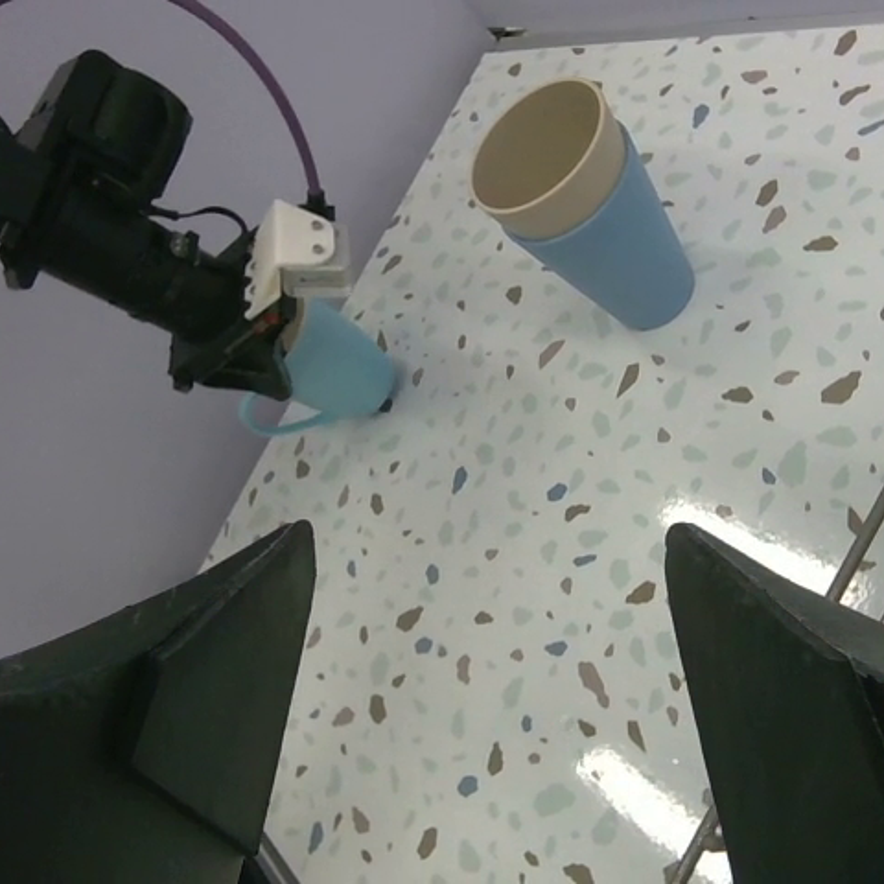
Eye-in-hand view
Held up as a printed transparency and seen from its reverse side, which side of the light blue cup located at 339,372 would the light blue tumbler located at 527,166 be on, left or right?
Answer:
Left
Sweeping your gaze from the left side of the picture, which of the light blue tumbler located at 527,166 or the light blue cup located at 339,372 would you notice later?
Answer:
The light blue tumbler
